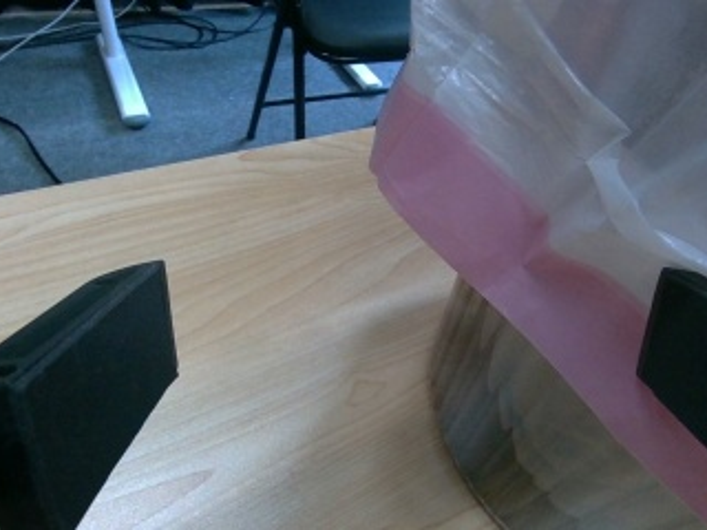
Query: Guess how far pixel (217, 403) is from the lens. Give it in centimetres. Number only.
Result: 21.0
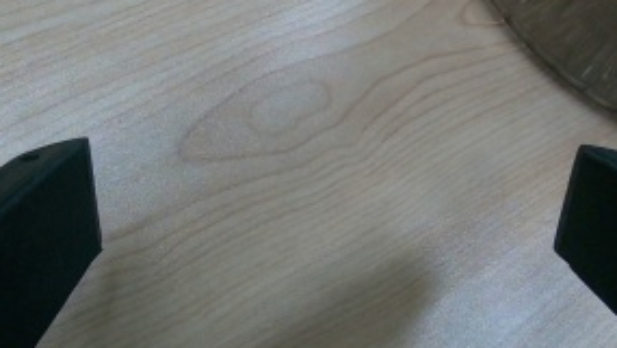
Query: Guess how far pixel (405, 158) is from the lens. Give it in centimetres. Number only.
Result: 12.8
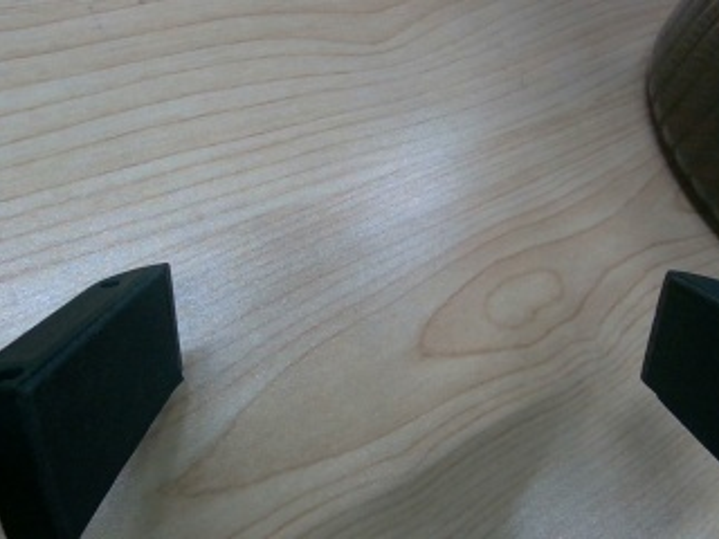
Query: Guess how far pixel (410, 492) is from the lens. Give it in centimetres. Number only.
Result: 9.7
